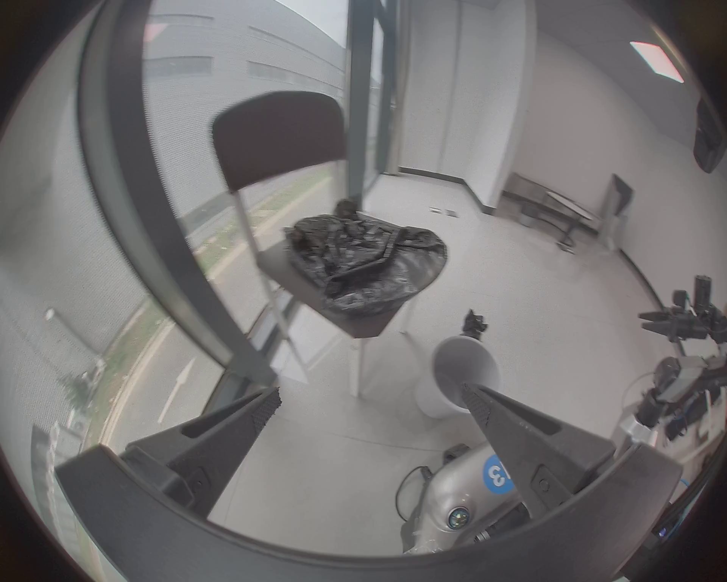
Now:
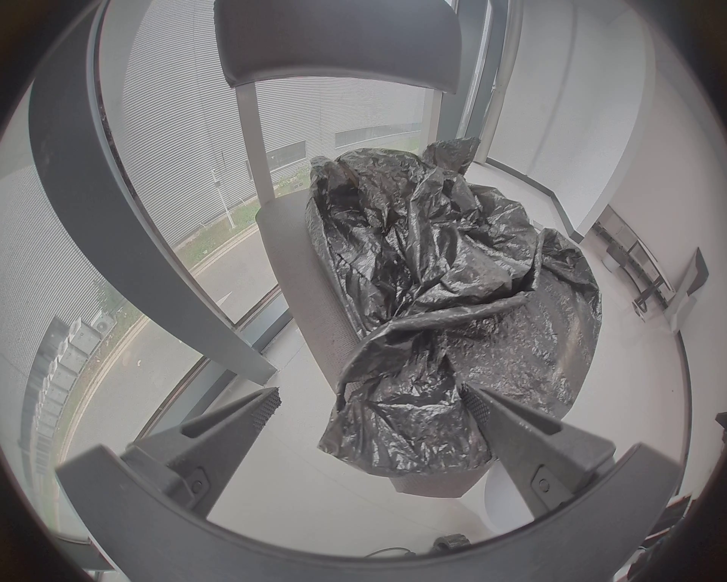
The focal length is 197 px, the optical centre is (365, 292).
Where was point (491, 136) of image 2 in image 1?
[398, 149]
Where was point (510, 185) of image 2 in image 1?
[423, 185]
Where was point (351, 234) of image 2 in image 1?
[310, 259]
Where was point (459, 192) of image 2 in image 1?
[351, 228]
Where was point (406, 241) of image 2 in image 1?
[333, 255]
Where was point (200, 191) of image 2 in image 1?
[205, 254]
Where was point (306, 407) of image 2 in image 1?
[308, 392]
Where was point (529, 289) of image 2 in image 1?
[384, 258]
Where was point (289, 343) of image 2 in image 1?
[281, 353]
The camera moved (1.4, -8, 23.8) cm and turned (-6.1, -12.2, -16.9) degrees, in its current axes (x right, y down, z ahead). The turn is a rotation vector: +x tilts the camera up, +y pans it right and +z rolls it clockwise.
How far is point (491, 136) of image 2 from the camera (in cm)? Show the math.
Match in image 1: (398, 149)
Lens distortion: too large to triangulate
Estimated depth ≈ 169.0 cm
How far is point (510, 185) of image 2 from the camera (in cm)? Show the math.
Match in image 1: (423, 185)
Lens distortion: too large to triangulate
Estimated depth ≈ 173.0 cm
